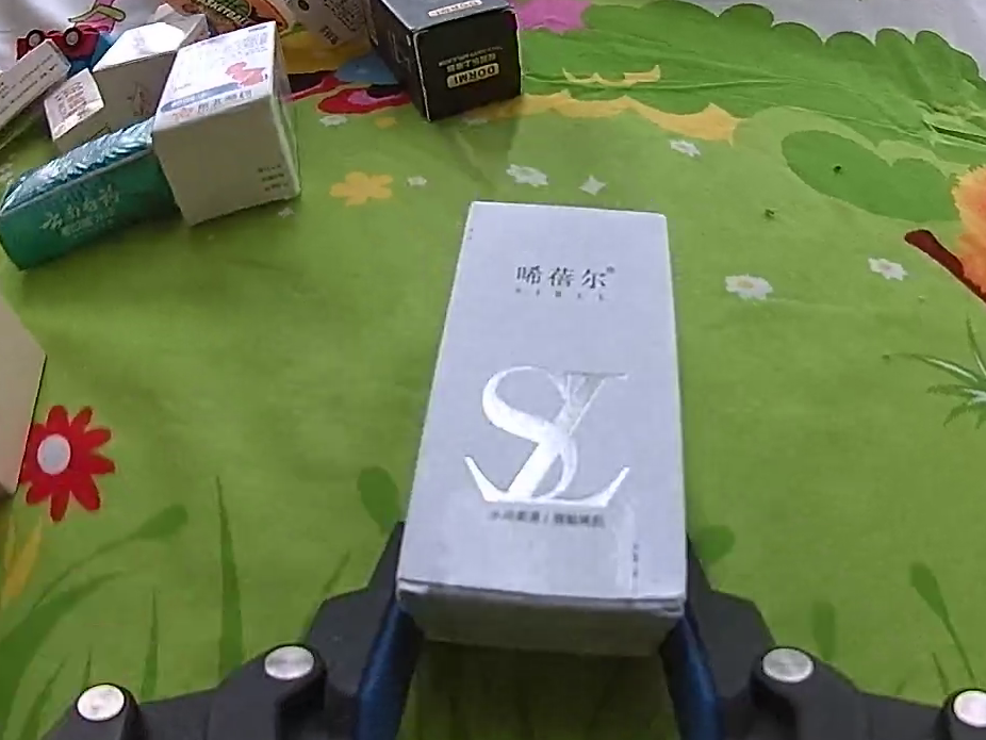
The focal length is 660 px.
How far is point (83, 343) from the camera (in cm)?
16.2
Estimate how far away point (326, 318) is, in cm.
16.7
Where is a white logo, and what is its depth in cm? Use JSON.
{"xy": [575, 387], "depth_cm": 11.0}
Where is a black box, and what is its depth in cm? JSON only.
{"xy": [445, 31], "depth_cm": 20.1}
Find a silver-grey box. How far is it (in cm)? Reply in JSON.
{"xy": [545, 512], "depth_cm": 9.5}
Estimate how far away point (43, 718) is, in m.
0.10
